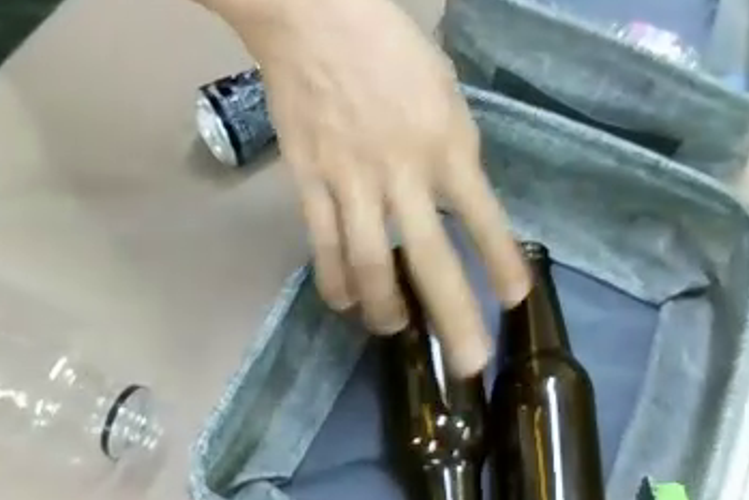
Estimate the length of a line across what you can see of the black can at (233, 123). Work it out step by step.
Physical span ≈ 6.1 cm
Edges: (223, 78), (244, 168)
Span in pixels = √((244 − 223)² + (168 − 78)²) = 92 px
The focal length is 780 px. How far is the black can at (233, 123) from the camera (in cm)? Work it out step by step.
Distance from the camera = focal length × physical span ÷ span in pixels = 780 × 6.1 ÷ 92 = 51.7 cm
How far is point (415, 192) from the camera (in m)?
0.328
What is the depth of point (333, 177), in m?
0.336
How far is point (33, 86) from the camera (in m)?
0.584
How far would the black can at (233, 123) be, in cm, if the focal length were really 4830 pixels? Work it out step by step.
Distance from the camera = focal length × physical span ÷ span in pixels = 4830 × 6.1 ÷ 92 = 320.2 cm
